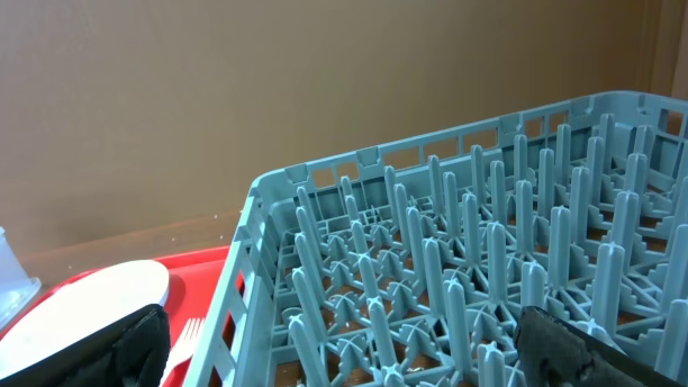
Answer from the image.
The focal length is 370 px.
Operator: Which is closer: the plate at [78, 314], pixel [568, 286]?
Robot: Pixel [568, 286].
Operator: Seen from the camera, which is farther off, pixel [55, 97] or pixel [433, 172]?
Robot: Pixel [55, 97].
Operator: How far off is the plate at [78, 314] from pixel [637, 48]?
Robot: ~874 mm.
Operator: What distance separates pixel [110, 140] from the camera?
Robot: ~585 mm.
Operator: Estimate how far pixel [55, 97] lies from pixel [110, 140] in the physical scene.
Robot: ~96 mm.
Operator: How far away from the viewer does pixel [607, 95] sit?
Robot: ~471 mm.
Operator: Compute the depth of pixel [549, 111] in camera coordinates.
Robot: ~474 mm.
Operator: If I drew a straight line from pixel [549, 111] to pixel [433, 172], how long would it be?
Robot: ~179 mm.
